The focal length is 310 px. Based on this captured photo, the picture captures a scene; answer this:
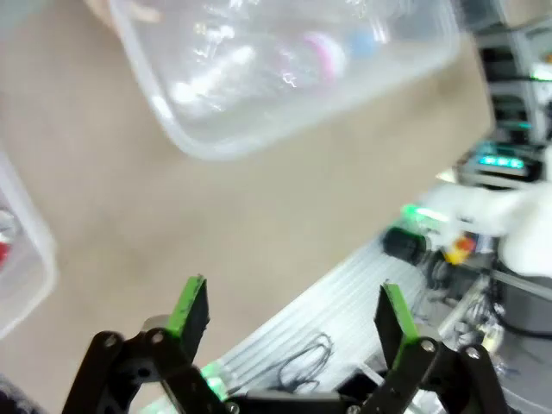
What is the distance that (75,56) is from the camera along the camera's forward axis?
1.006 ft

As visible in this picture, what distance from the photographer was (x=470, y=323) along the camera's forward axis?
2.926ft

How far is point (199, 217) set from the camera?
16.69 inches

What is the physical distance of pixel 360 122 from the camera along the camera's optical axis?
0.505 m

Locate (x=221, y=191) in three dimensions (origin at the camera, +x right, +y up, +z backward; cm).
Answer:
(-7.6, 2.7, -43.0)

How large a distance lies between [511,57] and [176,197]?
1.807 meters

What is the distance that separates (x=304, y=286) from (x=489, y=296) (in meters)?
0.876

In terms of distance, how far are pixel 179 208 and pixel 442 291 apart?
3.027ft

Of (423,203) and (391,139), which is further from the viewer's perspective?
(423,203)

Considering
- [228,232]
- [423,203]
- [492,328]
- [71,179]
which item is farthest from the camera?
[492,328]

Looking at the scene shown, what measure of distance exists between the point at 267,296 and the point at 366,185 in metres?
0.255

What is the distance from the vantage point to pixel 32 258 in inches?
12.95

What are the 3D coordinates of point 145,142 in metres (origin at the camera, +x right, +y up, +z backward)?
(-0.168, 0.089, -0.373)

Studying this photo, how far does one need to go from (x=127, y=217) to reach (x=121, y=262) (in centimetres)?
6.3

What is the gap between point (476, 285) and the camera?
910mm

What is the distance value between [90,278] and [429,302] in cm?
98.5

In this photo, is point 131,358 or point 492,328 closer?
point 131,358

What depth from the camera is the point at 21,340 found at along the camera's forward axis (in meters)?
0.329

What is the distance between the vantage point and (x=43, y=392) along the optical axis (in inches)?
13.71

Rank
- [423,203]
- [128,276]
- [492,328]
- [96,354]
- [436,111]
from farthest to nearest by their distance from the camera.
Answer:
[492,328] > [423,203] > [436,111] > [128,276] > [96,354]

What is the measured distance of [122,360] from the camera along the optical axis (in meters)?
0.087

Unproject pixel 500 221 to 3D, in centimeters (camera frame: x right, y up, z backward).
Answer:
(52.6, -2.3, -60.0)

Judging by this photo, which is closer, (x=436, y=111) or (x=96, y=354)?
(x=96, y=354)
